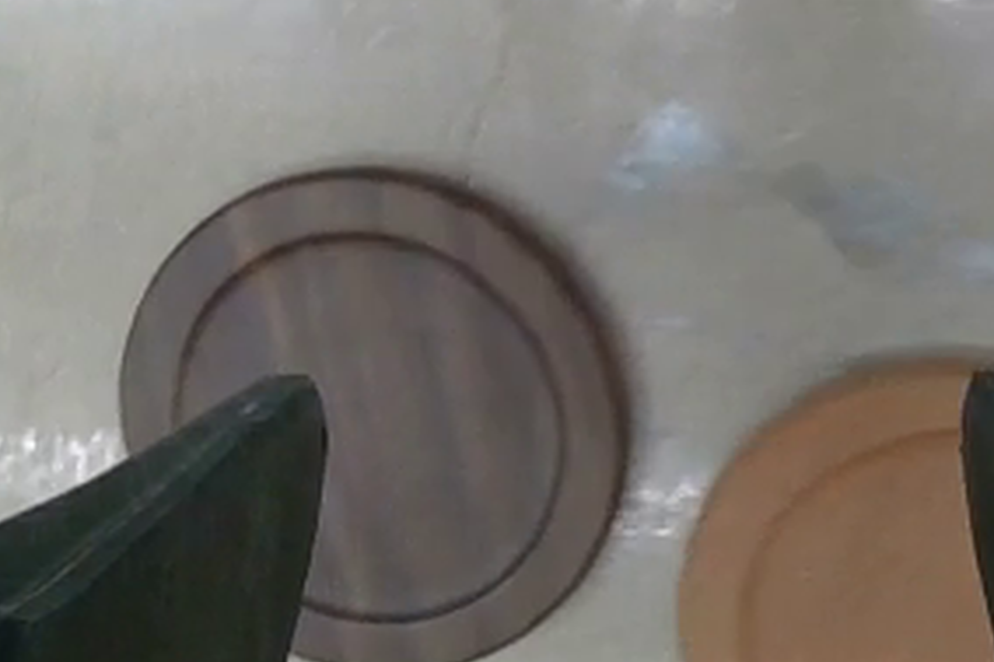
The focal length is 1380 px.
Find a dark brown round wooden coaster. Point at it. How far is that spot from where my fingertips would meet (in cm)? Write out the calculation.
Where the fingertips would meet: at (638, 404), depth ≈ 14.9 cm
Dark brown round wooden coaster: at (449, 338), depth ≈ 23.2 cm
Ahead = object depth - fingertip depth = 23.2 - 14.9 = 8.3 cm
Right of the fingertips ≈ -3.2 cm
Down from the fingertips ≈ -0.1 cm
Distance = sqrt(ahead^2 + right^2 + down^2) = sqrt(8.3^2 + (-3.2)^2 + (-0.1)^2) = 8.9 cm
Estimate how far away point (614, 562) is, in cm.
24.2
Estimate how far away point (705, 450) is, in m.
0.237
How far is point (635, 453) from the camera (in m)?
0.238
